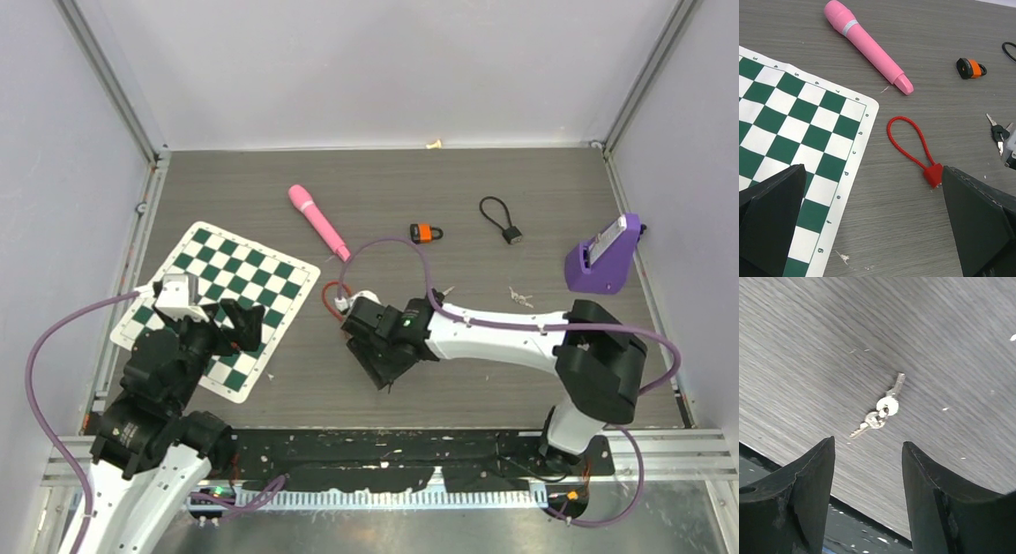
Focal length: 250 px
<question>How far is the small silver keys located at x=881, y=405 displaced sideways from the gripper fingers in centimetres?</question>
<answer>right: 1.1</answer>
